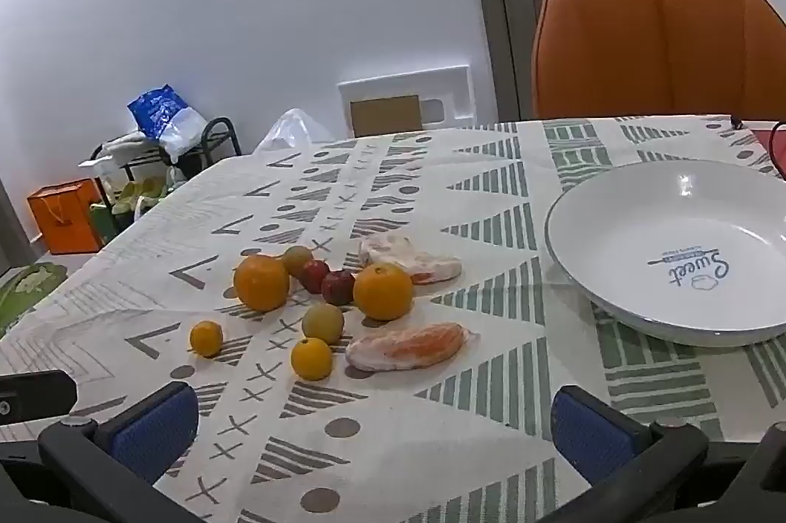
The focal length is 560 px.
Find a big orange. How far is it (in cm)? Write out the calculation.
Location: (262, 279)
Endpoints: (261, 254), (261, 311)
Apparent span = 311 - 254 = 57 px
True span ≈ 4.1 cm
Distance from the camera = focal length * true span / apparent span = 560 * 4.1 / 57 = 40.3 cm
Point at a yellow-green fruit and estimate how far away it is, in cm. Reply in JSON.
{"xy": [324, 320], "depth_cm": 34.2}
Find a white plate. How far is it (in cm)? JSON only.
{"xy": [695, 252], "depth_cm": 33.1}
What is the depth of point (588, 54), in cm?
74.1
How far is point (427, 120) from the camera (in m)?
1.84
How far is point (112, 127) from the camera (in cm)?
220.6
